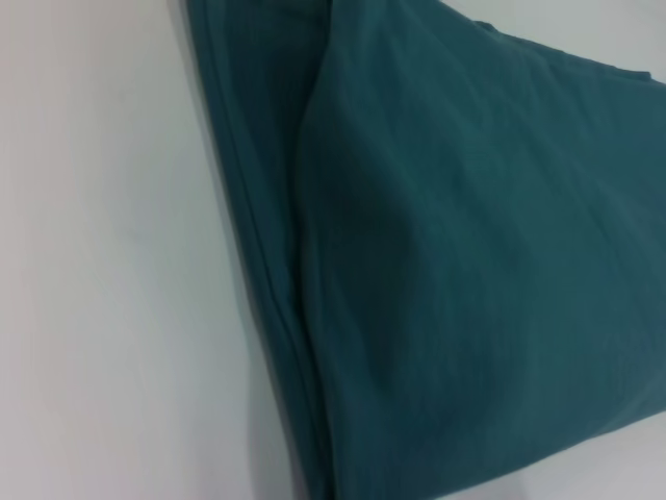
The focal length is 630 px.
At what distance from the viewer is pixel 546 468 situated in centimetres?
26.0

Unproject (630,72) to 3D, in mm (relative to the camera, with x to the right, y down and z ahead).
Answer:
(208, -125, 438)

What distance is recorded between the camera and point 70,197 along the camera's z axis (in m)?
0.185

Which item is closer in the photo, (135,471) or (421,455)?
(135,471)

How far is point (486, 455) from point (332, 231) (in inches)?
3.73

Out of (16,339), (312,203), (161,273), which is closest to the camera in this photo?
(16,339)

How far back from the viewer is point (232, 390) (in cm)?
19.3

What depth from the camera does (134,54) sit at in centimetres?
21.7

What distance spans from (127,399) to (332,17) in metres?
0.159

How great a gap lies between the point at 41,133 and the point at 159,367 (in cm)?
7.6

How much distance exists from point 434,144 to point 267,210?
0.073 m

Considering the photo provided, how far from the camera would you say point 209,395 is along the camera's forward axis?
188 millimetres

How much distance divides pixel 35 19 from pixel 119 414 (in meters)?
0.125

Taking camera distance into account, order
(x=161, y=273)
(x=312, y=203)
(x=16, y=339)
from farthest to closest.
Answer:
(x=312, y=203), (x=161, y=273), (x=16, y=339)

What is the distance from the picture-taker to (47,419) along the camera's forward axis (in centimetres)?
16.0

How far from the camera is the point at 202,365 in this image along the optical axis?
19.0 cm

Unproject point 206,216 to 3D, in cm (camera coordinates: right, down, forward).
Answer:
(-4.0, -1.3, 21.0)

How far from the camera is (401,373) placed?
209mm

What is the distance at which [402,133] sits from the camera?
23.8cm

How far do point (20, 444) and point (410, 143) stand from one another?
16.1cm

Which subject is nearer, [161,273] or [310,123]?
[161,273]

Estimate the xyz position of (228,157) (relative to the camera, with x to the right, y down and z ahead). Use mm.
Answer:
(-34, -34, 221)

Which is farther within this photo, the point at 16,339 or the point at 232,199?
the point at 232,199
